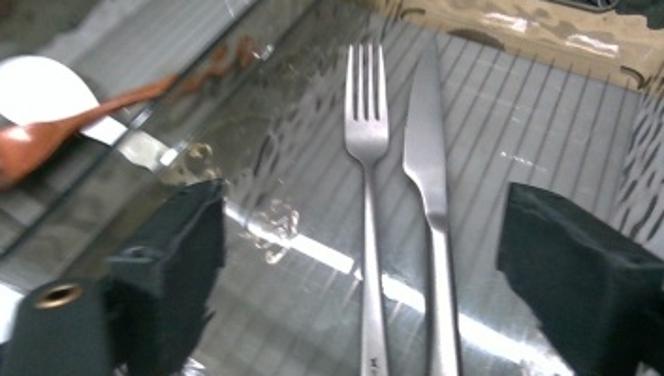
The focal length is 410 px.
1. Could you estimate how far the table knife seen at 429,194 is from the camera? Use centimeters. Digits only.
20.0
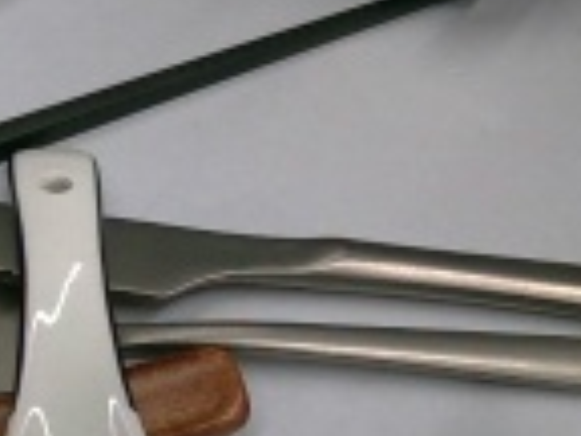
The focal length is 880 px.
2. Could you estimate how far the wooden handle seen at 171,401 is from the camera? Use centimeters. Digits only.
14.0
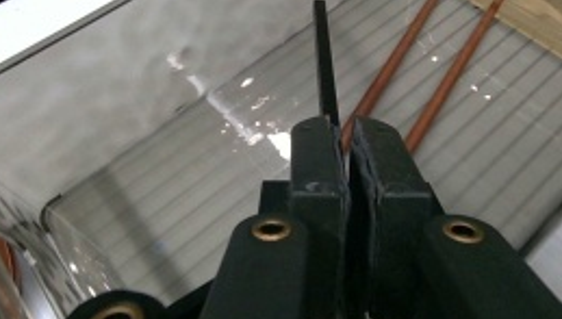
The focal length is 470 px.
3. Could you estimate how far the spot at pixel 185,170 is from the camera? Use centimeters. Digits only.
22.0
